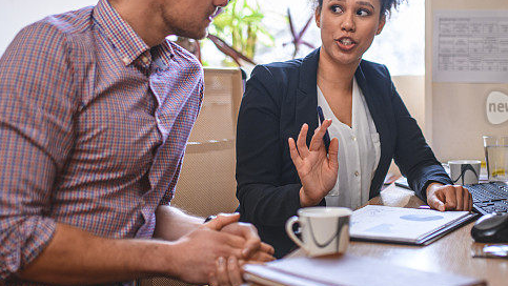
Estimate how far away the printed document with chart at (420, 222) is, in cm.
115.7
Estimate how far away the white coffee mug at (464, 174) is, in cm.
180.6
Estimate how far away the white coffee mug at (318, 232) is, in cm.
89.2
